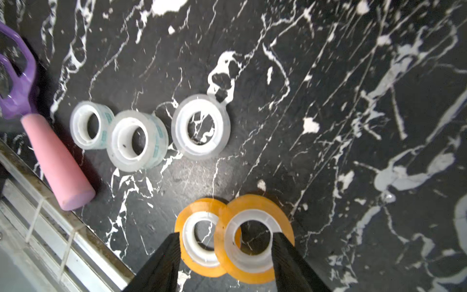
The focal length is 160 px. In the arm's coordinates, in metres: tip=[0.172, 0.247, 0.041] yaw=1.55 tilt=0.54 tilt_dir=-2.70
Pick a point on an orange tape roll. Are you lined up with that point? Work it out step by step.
Orange tape roll: at (252, 269)
Where the gripper would land: (233, 228)
Gap right in the image ~ 0.012 m
Gap up in the image ~ -0.026 m
Image right, in the arm's axes = (cos(yaw), sin(yaw)) = (cos(1.55), sin(1.55)) = (0.021, 1.000)
Image up, in the arm's axes = (-sin(yaw), cos(yaw)) = (-1.000, 0.021)
Move = gap right * image right + gap up * image up = 0.012 * (0.021, 1.000) + (-0.026) * (-1.000, 0.021) = (0.026, 0.011) m
Goal = tip + move = (0.172, 0.247) + (0.026, 0.011) = (0.198, 0.258) m
Distance to move = sqrt(0.026**2 + 0.011**2) = 0.028 m
Lined up (within 0.02 m)? 0.028 >= 0.02, so no
